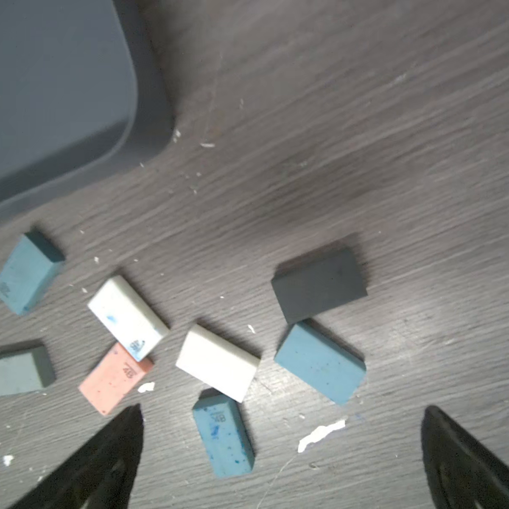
Measured along the camera's axes, the move that sends the grey-blue eraser at x=308, y=356 to where the white eraser at x=214, y=361 is comes to 5.3 centimetres left, 0.6 centimetres down and 1.0 centimetres forward.
Compared with the white eraser at x=214, y=361, the dark grey eraser at x=319, y=287 sits to the right in the photo.
